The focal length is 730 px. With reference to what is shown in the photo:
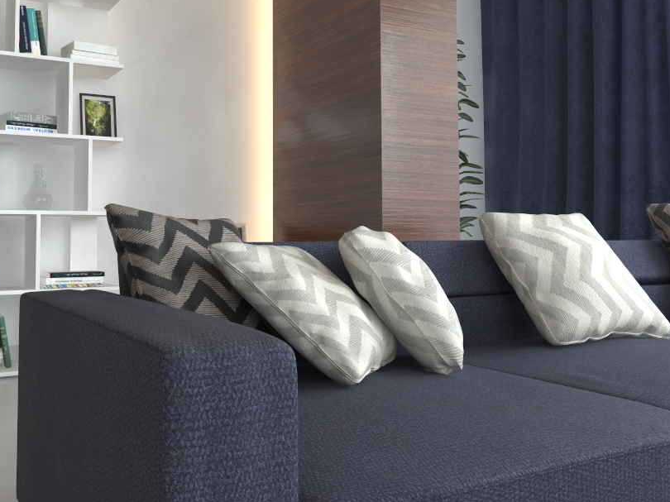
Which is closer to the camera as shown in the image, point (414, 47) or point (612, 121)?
point (414, 47)

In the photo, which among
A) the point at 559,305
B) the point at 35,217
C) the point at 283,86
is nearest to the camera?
the point at 559,305

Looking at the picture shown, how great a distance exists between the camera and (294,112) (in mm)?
3907

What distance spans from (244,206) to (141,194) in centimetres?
61

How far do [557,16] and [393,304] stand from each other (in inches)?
135

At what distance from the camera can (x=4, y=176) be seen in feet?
11.4

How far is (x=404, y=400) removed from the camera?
134 centimetres

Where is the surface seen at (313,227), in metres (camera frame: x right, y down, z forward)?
(-0.11, -0.12, 3.75)

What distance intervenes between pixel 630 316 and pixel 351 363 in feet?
3.51

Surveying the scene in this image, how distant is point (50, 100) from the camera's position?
11.7 ft

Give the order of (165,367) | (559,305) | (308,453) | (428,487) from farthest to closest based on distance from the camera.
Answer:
(559,305)
(308,453)
(428,487)
(165,367)

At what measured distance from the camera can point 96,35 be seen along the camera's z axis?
12.0ft

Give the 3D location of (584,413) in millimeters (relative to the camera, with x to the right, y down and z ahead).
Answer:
(441, 285, 1341)

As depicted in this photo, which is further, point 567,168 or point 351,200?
point 567,168

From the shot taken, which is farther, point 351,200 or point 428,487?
point 351,200

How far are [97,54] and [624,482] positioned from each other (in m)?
3.07

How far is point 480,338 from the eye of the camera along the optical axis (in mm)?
2210

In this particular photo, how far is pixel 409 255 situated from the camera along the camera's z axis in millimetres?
1734

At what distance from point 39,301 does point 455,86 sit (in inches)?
97.9

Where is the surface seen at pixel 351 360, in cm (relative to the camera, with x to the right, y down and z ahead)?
(3, 21, 145)

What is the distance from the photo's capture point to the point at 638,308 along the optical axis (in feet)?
7.14

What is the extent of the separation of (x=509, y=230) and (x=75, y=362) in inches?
54.8

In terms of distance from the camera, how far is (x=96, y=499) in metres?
1.08
